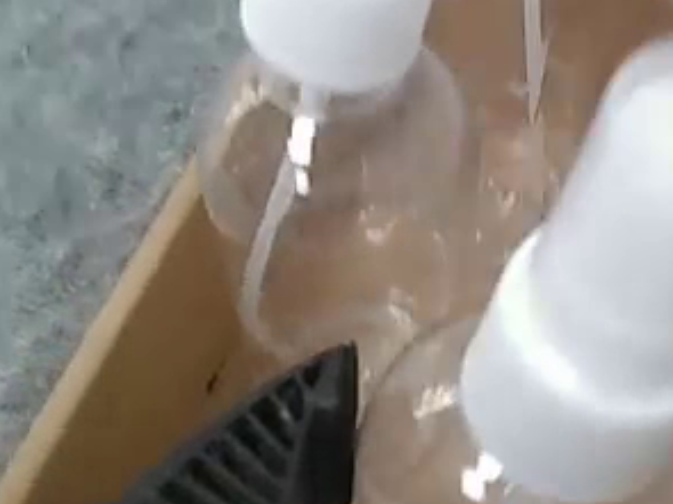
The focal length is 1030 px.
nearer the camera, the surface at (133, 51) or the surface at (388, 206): surface at (388, 206)
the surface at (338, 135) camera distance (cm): 14.1
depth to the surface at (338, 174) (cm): 14.7
